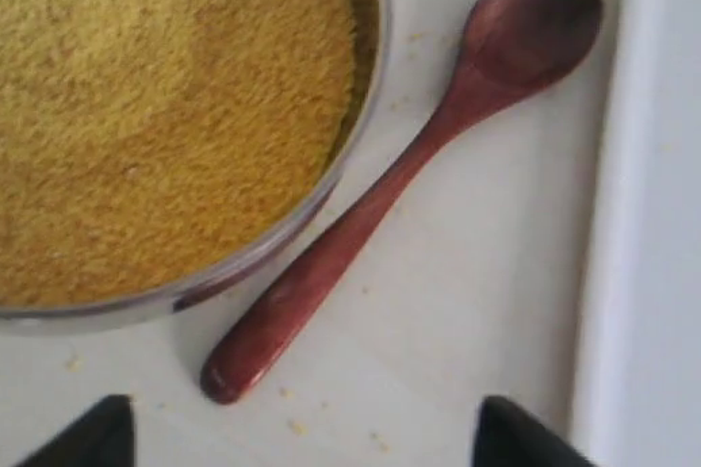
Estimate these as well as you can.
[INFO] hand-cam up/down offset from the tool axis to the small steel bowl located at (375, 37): Up by 6.7 centimetres
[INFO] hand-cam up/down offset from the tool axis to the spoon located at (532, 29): Up by 6.7 centimetres
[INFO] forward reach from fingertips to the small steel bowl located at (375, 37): 6.7 centimetres
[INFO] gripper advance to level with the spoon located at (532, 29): 14.1 centimetres
